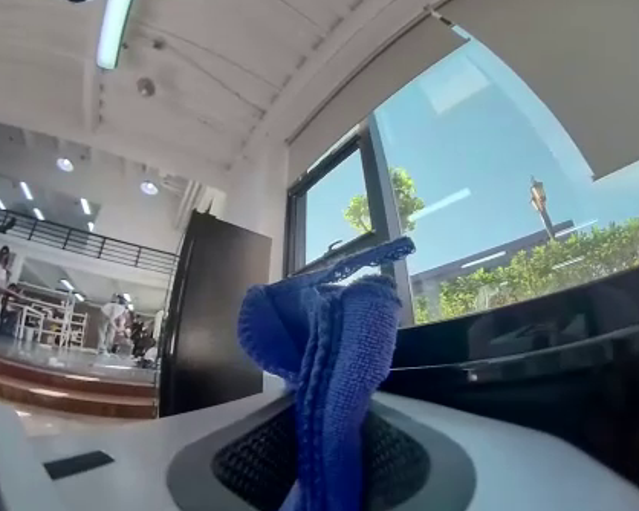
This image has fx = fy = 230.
By how much does the camera's distance to the spot at (x=225, y=110) exceed its distance to the spot at (x=425, y=273)? (in feet) Don't use digits.
=> four feet
Compare the spot at (x=289, y=165) with the spot at (x=214, y=270): which one is closer to the camera?
=> the spot at (x=214, y=270)
Not the pixel distance, the real one: how far is the spot at (x=425, y=273) from the spot at (x=225, y=117)? (in feet) Don't use digits.
=> nine feet
I'm wondering how far the spot at (x=289, y=165) is from the spot at (x=243, y=123). (in feet) Don't use digits.
=> three feet
the spot at (x=225, y=117) further than 20 feet from cam
True or false?
=> false
depth of the spot at (x=243, y=123)
(in feet) Don't use digits.
=> eight feet
depth of the spot at (x=178, y=106)
(in feet) Don't use digits.
=> seven feet
